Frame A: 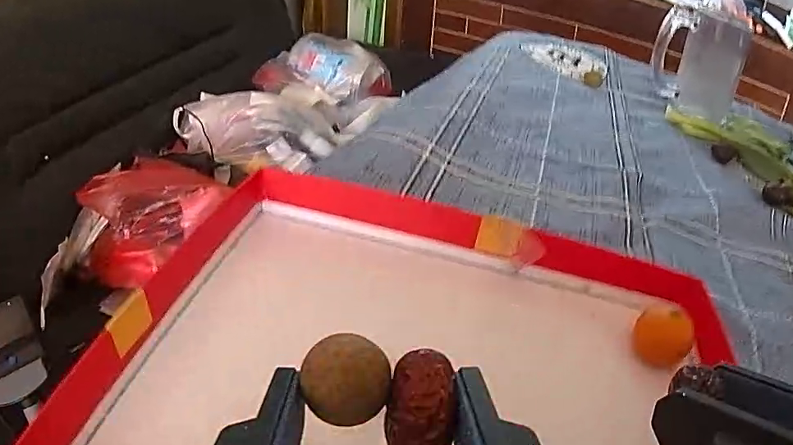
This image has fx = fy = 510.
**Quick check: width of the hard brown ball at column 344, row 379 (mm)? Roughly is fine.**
20 mm.

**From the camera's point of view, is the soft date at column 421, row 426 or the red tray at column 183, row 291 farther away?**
The red tray.

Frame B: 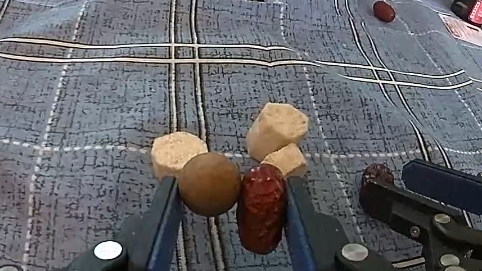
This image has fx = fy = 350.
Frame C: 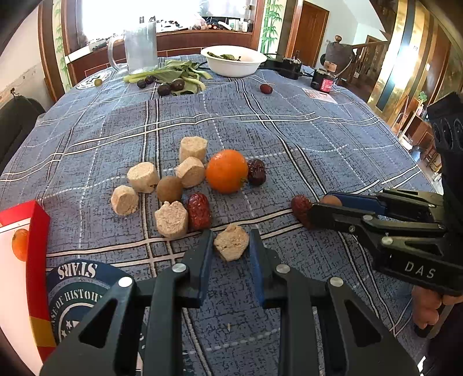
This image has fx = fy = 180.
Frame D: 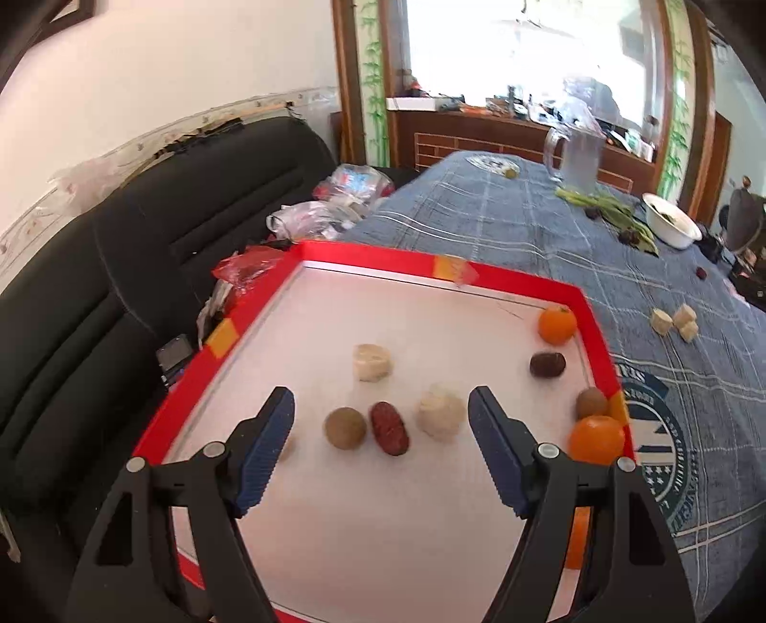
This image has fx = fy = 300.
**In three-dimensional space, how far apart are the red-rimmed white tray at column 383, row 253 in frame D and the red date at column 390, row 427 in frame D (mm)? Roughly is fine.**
156 mm.

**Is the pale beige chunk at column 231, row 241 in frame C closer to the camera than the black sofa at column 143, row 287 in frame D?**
Yes.

